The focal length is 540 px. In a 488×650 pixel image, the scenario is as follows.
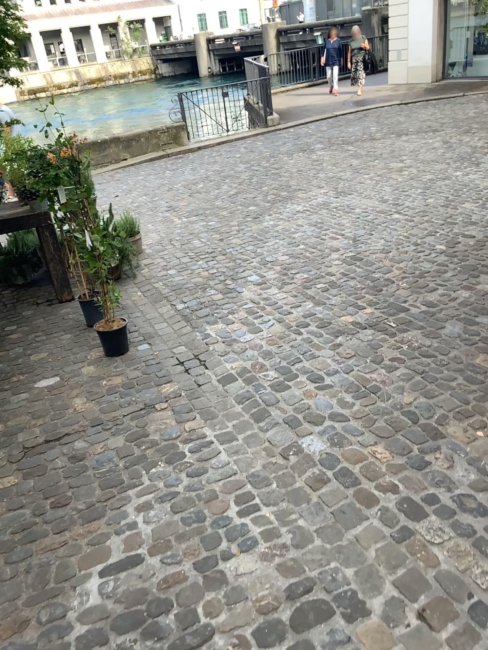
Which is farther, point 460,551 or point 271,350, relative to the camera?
point 271,350

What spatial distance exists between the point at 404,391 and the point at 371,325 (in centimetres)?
73

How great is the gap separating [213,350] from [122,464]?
1075 millimetres

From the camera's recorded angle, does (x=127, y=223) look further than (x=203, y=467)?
Yes

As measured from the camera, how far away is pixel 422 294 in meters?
3.56

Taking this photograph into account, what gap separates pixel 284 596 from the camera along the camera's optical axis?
1.70 m

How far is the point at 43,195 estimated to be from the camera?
11.6ft

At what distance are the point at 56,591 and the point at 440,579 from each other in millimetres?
1248

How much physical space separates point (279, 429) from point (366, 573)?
2.78 ft

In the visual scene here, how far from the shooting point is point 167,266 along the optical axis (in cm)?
478

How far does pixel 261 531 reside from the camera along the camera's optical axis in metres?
1.95

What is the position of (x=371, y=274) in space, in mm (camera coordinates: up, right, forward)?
(322, 944, 3980)

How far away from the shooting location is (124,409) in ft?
9.23

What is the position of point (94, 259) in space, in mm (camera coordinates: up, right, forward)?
(356, -897, 3260)

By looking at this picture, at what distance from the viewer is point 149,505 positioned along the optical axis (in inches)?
83.9

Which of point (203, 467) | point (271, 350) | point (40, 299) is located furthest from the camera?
point (40, 299)

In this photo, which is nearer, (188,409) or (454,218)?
(188,409)

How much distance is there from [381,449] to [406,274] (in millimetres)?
1946

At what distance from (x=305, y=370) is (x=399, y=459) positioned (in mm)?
839

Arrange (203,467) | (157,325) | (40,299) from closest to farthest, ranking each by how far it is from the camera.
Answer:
1. (203,467)
2. (157,325)
3. (40,299)

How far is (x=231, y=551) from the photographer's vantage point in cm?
188

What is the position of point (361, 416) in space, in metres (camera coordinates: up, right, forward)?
(-0.45, 0.54, 2.48)

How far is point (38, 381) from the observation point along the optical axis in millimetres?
3209
